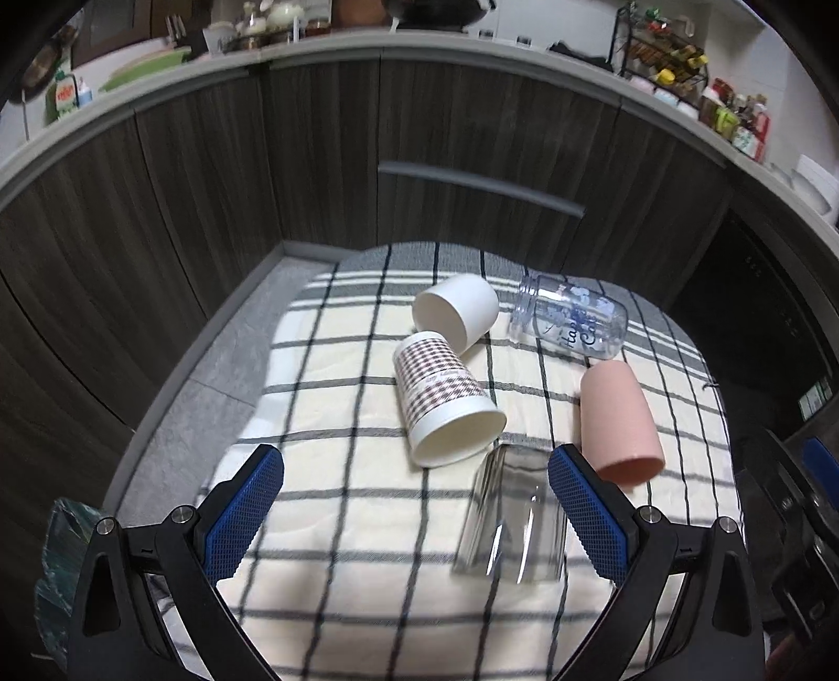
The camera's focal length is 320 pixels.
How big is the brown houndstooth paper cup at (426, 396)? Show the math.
True size ≈ 10.4 cm
Edge pixels: (394, 355), (472, 454)
Size in pixels = sqrt((472 - 394)^2 + (454 - 355)^2) = 126 px
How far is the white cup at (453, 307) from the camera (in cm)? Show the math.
True size ≈ 6.4 cm
Edge pixels: (433, 286), (481, 336)
Size in pixels = sqrt((481 - 433)^2 + (336 - 286)^2) = 69 px
Distance from the camera = focal length * true size / size in pixels = 320 * 6.4 / 69 = 29.7 cm
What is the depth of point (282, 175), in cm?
87.9
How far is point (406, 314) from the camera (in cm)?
35.3
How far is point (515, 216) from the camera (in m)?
0.820
